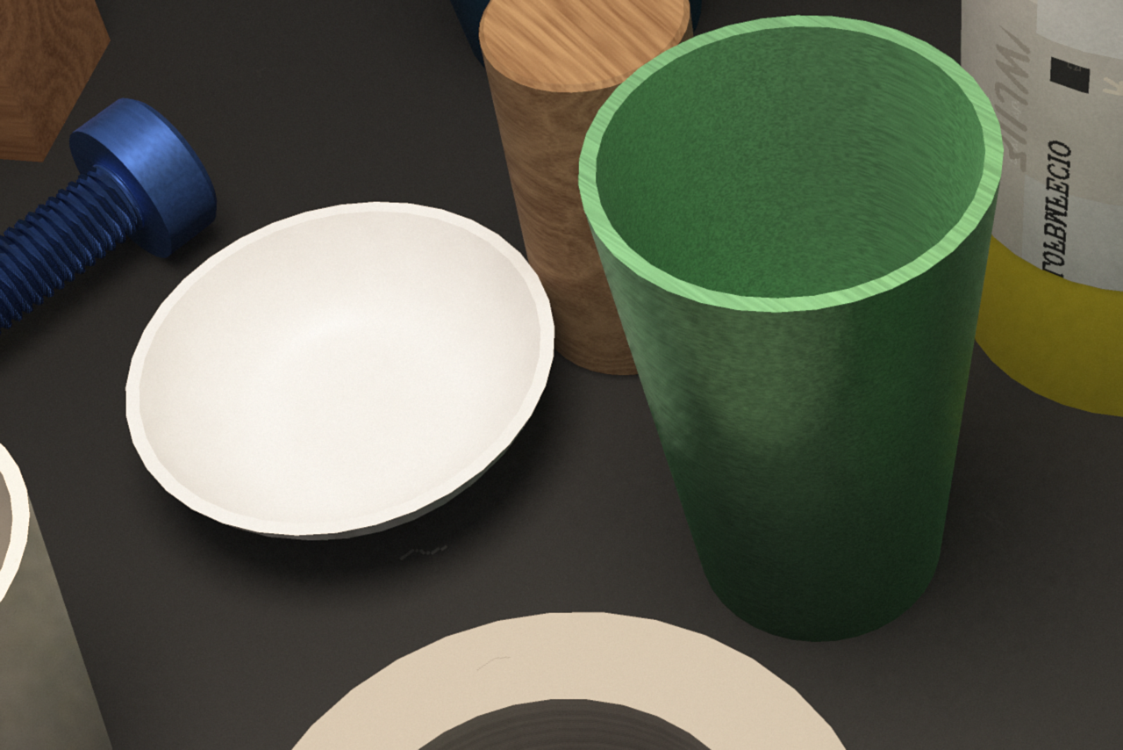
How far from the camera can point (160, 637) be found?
453 millimetres

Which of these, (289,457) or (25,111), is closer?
(289,457)

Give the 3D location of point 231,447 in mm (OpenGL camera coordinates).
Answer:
(-75, -16, -477)

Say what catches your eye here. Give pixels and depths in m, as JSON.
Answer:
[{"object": "bowl", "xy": [340, 371], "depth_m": 0.490}]

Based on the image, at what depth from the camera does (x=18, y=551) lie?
36.6 cm

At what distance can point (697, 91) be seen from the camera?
38.7cm

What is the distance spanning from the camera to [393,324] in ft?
1.627

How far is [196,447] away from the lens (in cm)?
47.0

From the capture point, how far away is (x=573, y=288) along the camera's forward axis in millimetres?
463

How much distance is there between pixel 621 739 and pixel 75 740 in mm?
108

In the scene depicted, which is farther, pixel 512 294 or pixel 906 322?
pixel 512 294

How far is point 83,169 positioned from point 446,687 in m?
0.209

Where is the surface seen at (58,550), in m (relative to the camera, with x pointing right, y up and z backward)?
(-0.113, -0.039, -0.472)

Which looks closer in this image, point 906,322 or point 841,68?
point 906,322

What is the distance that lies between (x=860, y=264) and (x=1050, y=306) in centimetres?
4.9

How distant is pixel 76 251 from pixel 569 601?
0.505ft

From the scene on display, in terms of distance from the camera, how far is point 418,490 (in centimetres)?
46.2

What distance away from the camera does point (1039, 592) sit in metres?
0.429
